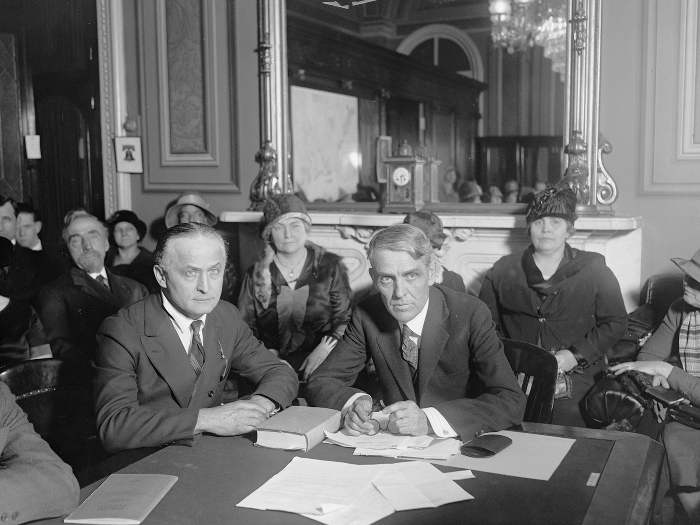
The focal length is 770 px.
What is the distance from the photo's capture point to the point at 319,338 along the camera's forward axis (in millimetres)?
3431

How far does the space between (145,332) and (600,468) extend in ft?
4.54

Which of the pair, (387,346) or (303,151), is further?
(303,151)

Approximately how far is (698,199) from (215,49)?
2.55 metres

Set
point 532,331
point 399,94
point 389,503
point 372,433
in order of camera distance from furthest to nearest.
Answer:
point 399,94 → point 532,331 → point 372,433 → point 389,503

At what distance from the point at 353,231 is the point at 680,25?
1.63m

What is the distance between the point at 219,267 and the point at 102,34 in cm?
198

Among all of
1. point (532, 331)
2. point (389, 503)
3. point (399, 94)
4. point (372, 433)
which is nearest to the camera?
point (389, 503)

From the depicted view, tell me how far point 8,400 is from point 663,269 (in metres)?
2.33

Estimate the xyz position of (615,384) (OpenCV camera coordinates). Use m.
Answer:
(0.99, 0.45, 2.87)

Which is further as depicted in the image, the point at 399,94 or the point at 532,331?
the point at 399,94

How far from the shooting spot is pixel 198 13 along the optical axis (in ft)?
13.5

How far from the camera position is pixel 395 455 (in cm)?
202

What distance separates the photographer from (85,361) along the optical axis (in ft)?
7.94

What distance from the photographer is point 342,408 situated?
232 cm

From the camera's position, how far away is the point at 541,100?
11.3 ft

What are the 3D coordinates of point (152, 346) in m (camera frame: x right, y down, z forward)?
(-0.62, 0.27, 2.40)

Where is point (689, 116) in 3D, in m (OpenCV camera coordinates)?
(1.20, -0.51, 2.76)

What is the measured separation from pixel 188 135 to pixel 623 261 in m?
2.33

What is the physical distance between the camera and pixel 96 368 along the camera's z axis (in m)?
2.31

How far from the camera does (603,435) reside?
208 centimetres

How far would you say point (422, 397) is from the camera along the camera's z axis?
2.52m
